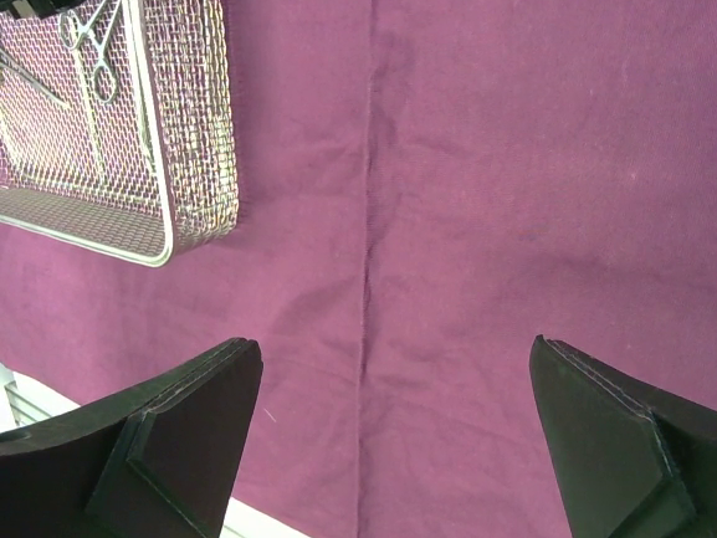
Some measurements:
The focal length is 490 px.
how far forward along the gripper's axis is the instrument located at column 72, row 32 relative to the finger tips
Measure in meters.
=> 0.310 meters.
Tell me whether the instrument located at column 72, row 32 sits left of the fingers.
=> Yep.
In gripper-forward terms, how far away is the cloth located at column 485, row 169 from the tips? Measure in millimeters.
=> 123 millimeters.
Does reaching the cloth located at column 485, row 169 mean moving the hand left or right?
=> Right.
